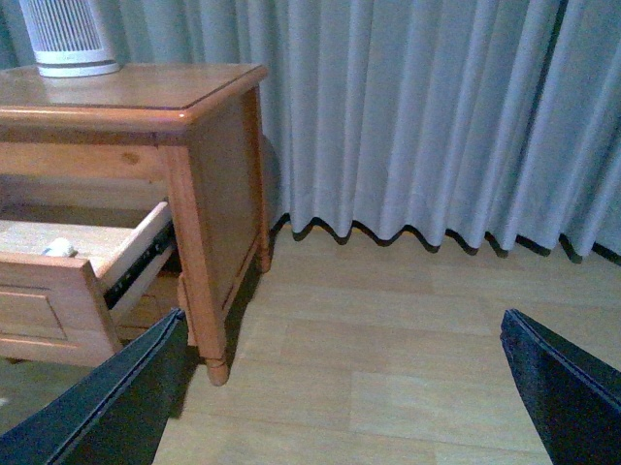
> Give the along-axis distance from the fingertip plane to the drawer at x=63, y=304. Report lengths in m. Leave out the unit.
0.204
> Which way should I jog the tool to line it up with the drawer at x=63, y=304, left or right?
left
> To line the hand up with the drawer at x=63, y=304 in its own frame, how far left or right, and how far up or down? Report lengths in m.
left by 0.241 and down by 0.166
